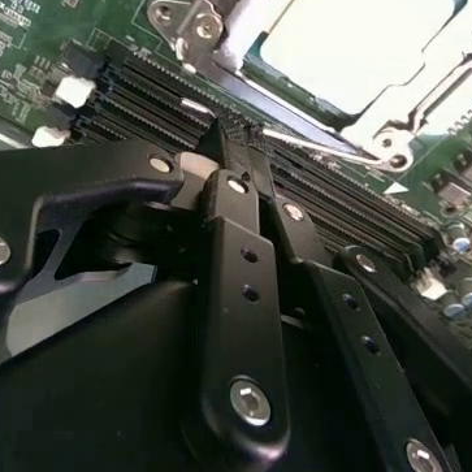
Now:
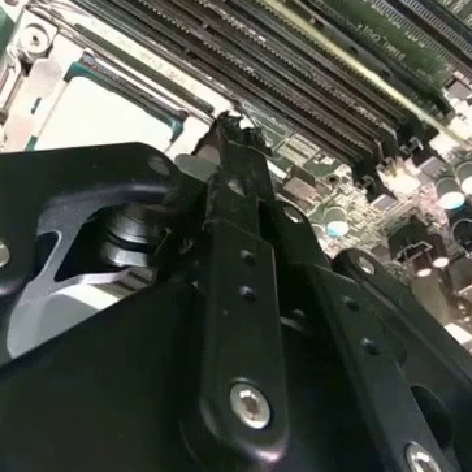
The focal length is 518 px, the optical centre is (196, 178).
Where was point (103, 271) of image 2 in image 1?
on the gripper
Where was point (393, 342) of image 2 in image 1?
on the gripper
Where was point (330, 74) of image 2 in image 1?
out of view
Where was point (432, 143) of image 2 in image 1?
out of view
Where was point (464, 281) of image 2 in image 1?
out of view
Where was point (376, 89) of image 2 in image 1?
out of view
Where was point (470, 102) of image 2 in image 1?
out of view
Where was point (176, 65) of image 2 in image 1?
out of view
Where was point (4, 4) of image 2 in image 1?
out of view
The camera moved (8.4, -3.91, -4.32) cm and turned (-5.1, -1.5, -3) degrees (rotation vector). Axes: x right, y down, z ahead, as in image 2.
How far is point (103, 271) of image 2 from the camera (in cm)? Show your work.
In image 1: it moves with the camera, so can't triangulate
Estimated depth ≈ 10.5 cm
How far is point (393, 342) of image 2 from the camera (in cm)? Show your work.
In image 1: it moves with the camera, so can't triangulate
Estimated depth ≈ 9.9 cm
